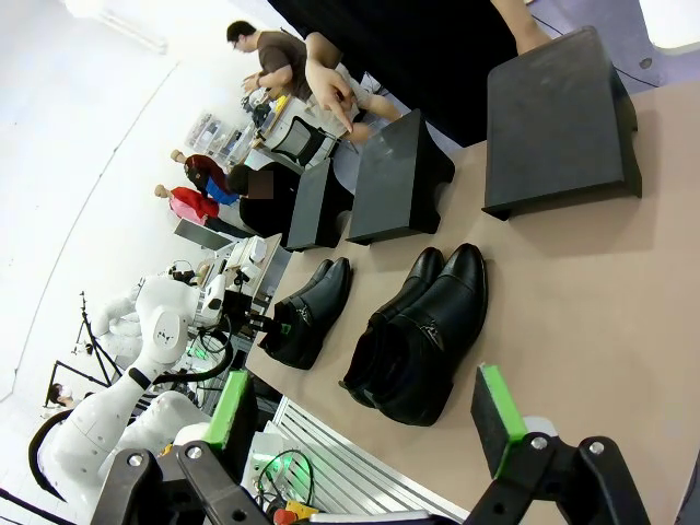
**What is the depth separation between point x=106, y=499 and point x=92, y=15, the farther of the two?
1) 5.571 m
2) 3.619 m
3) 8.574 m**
2)

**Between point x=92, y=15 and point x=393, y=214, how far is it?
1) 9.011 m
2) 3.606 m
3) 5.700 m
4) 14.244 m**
3)

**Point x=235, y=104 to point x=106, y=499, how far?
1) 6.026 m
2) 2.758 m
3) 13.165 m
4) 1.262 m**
1)

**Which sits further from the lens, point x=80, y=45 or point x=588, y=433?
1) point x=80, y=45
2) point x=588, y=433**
1)

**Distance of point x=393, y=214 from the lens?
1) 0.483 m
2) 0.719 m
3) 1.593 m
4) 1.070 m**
2)

